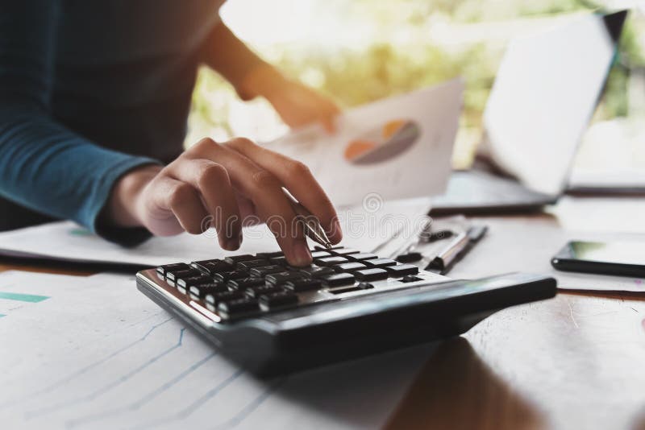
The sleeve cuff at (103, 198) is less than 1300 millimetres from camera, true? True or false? True
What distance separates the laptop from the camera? ~744 millimetres
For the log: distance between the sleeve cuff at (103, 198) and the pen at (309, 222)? ~172 millimetres
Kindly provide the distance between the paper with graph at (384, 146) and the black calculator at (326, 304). ~347 millimetres
